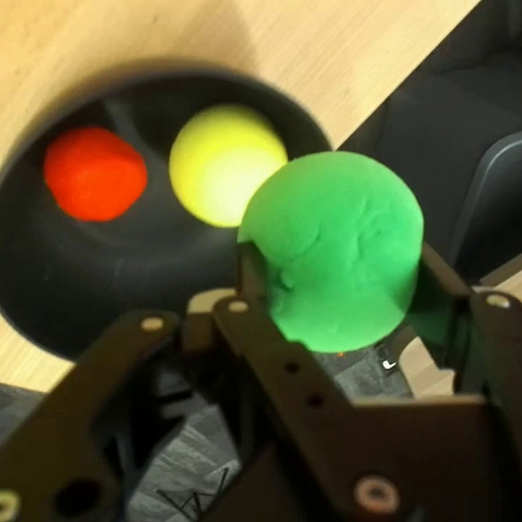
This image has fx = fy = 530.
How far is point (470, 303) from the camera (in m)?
0.122
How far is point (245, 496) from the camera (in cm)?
7.6
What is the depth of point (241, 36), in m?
0.264
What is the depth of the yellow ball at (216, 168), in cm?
25.2
